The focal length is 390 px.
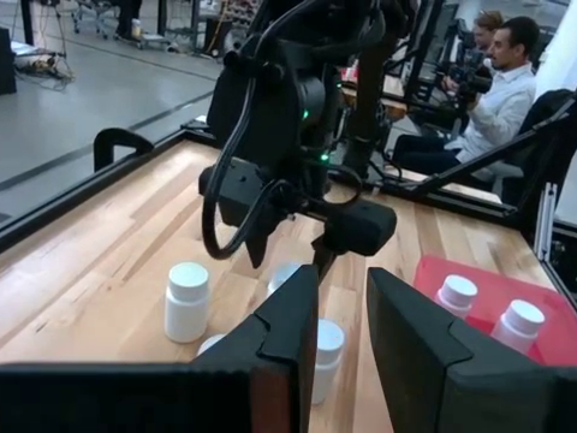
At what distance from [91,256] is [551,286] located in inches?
26.44

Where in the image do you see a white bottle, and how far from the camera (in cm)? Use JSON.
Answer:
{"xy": [185, 300], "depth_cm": 35.7}

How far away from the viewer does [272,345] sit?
6.5 cm

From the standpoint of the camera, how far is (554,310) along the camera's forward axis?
0.455 metres

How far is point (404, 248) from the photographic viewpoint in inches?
24.50

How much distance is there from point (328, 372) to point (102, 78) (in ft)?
14.188

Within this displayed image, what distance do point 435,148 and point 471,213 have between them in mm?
1390

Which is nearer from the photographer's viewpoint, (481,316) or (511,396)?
(511,396)

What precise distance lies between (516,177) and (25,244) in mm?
2104

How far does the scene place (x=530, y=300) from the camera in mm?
474

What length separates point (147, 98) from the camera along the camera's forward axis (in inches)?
145.56

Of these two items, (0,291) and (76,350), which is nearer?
(76,350)

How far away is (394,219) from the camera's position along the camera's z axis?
0.331 metres

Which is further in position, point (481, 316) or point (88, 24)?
point (88, 24)

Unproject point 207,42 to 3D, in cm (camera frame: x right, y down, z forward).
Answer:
(-106.3, -229.6, 521.3)

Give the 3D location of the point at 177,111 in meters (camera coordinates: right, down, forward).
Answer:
(-0.985, -0.938, 3.536)

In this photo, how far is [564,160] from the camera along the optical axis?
2.266 feet

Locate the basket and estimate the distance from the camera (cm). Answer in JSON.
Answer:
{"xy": [560, 349], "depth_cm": 42.9}

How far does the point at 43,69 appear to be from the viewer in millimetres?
3589
